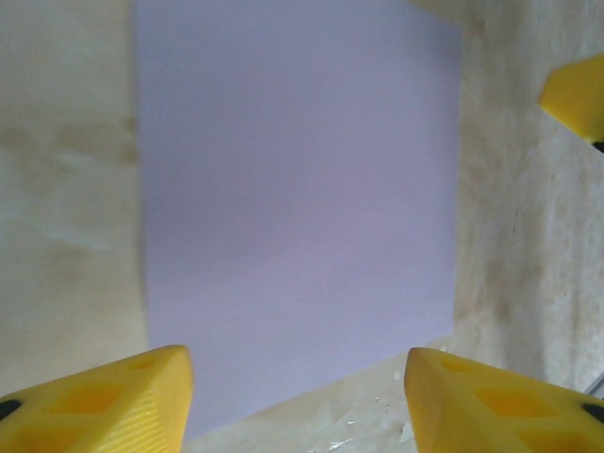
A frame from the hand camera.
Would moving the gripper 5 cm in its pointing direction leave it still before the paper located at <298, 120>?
yes
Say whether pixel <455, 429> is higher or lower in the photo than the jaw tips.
lower
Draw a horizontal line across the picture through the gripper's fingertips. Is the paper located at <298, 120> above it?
yes
